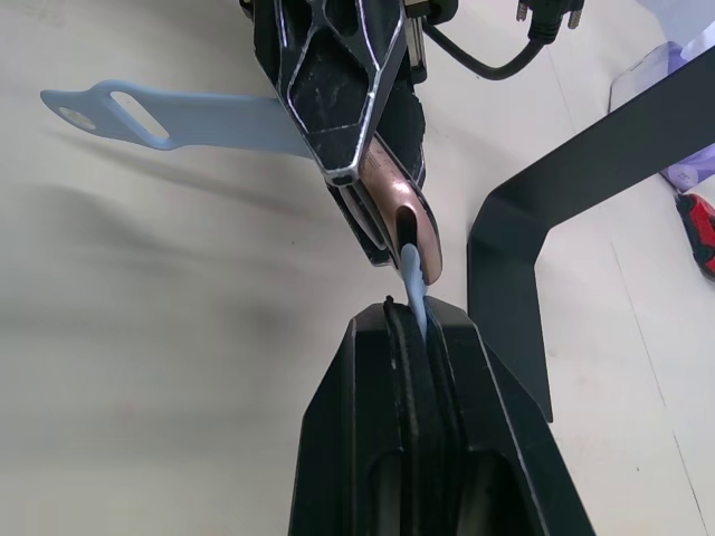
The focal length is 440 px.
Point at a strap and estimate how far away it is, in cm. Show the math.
Pixel: (417, 286)
Opposite edges: (405, 244), (426, 334)
Apparent size = √((426 − 405)² + (334 − 244)²) = 92 px
Physical size ≈ 1.7 cm
Depth = focal length × physical size / apparent size = 440 × 1.7 / 92 = 8.1 cm
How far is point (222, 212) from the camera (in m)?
0.168
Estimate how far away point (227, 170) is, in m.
0.177
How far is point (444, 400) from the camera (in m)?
0.064
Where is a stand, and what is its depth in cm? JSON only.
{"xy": [564, 173], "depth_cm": 22.5}
